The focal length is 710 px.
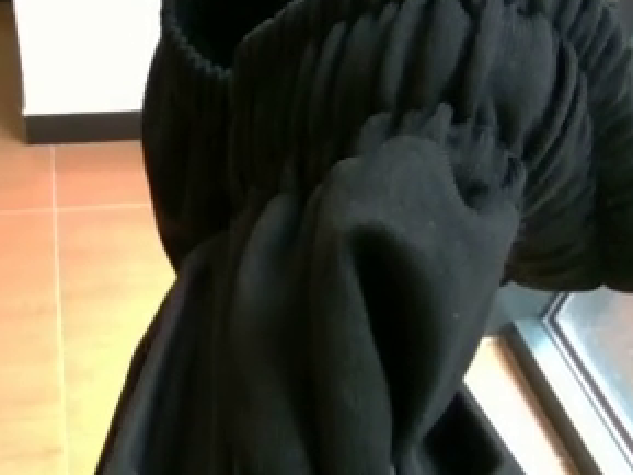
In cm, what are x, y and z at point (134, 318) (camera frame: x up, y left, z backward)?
(-16.5, 37.4, -139.5)

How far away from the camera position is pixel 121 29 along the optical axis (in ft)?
5.465

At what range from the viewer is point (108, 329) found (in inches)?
53.57

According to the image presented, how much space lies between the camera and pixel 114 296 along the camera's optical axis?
1428 mm

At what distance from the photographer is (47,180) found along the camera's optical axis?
167.4 cm

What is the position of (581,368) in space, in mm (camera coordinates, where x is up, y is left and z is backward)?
(-262, -515, -1441)

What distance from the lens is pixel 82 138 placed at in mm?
1802

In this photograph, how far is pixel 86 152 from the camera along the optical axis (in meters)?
1.779

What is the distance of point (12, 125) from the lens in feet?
5.980

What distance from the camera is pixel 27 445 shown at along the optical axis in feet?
3.756

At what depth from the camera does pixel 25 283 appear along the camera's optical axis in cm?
141.5

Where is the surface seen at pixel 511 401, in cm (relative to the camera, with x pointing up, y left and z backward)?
(-32.0, -37.0, -139.4)
